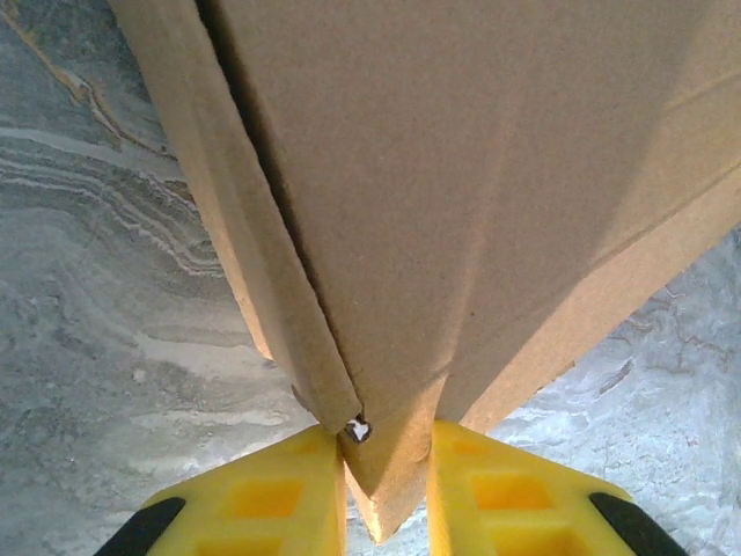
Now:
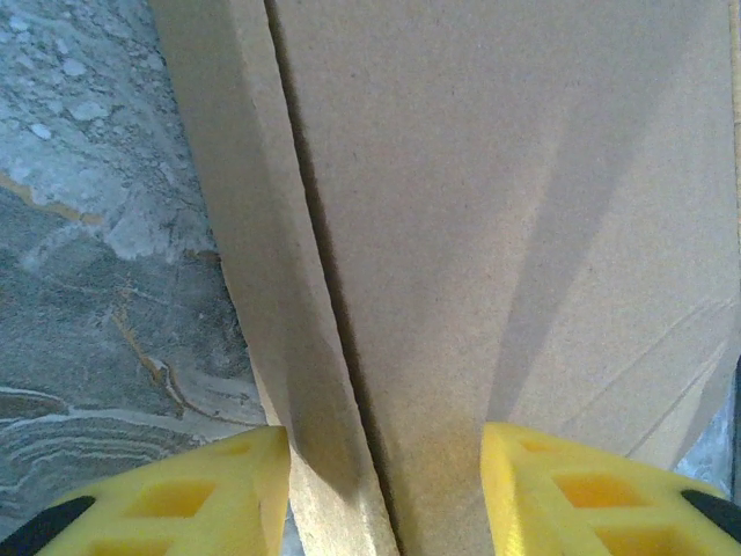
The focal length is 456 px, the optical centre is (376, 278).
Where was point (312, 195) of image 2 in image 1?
moved
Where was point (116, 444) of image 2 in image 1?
[44, 172]
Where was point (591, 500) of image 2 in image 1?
on the gripper
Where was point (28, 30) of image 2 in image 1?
out of view
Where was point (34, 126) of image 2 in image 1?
out of view
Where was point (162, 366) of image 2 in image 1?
[82, 84]
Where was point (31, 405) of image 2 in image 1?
out of view
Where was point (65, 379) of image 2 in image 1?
out of view
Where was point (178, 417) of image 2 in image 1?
[116, 149]
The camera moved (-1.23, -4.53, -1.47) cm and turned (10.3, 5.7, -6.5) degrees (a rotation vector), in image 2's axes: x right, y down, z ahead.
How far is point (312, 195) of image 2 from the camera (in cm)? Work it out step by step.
In image 1: it moved, so can't triangulate
Depth by eye ≈ 6.8 cm
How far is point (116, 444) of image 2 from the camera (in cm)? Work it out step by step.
In image 1: (44, 172)
Lens distortion: small
Without the rotation = (44, 172) rotated by (-10.3, -5.7, 6.5) degrees = (-7, 210)
Parallax in y = 210 - 444 = -234 px
Pixels from centre = 210 - 278 = -68 px
Depth = (focal length * move down - pixels from centre * move ahead) / parallax = (456 * (-4.53) - (-68) * (-1.47)) / (-234) = (-2065.68 - 99.96) / (-234) = -2165.64 / (-234) = 9.3 cm
